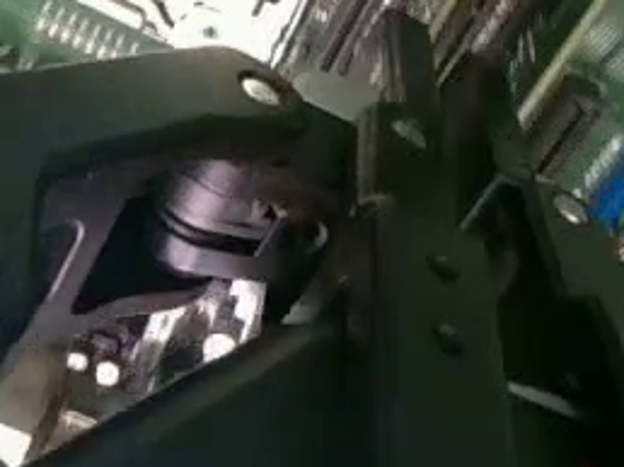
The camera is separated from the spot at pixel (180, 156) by 3.9 in.
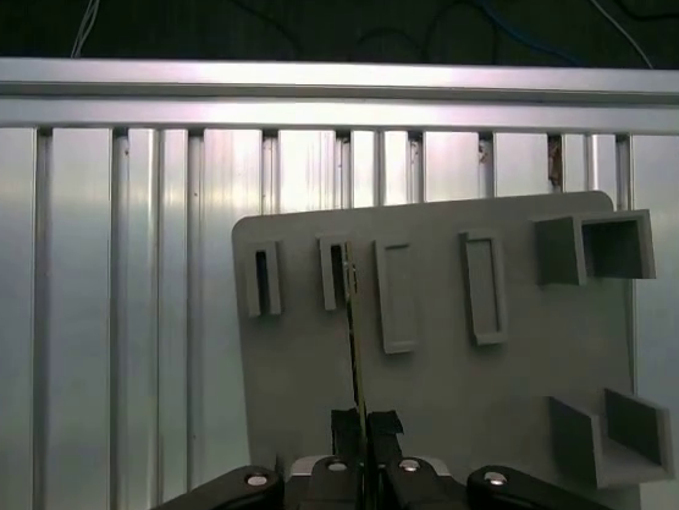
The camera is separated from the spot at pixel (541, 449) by 10.2 in.
